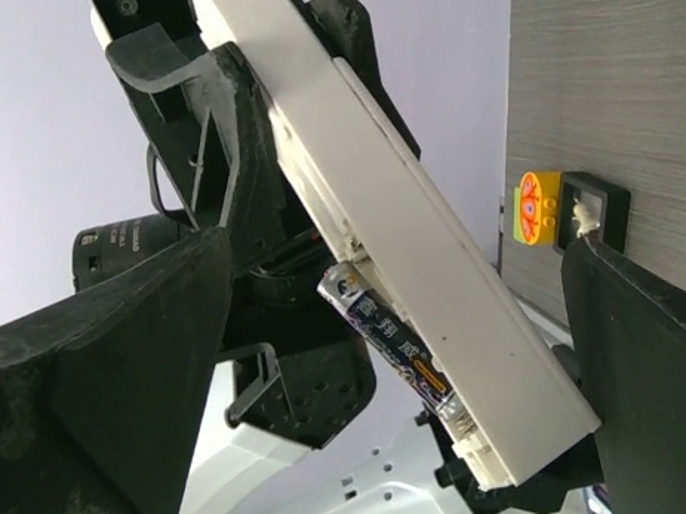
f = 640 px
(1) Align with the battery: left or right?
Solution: Left.
